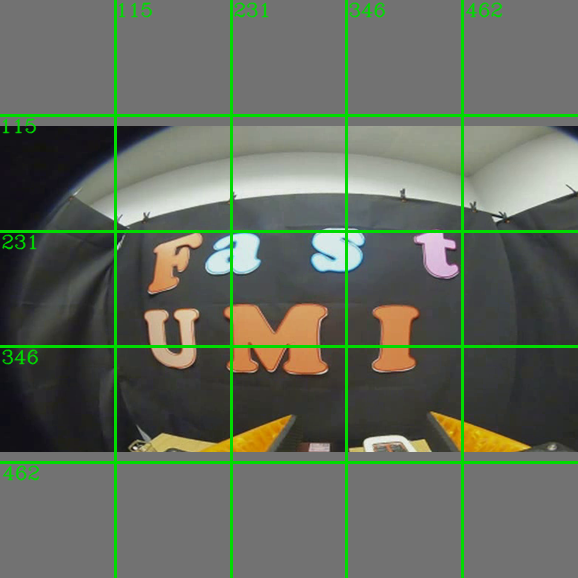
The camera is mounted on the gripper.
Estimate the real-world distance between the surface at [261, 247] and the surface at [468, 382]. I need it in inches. 39.8 inches
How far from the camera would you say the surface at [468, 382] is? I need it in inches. 22.2 inches
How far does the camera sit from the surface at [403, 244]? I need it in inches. 30.3 inches
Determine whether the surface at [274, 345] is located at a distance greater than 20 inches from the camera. Yes
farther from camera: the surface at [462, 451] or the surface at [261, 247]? The surface at [261, 247]
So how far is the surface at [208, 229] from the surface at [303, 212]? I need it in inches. 18.5 inches
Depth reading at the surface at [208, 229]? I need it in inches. 39.3 inches
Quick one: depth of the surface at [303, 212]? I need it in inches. 35.9 inches
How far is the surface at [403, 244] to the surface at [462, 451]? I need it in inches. 33.3 inches
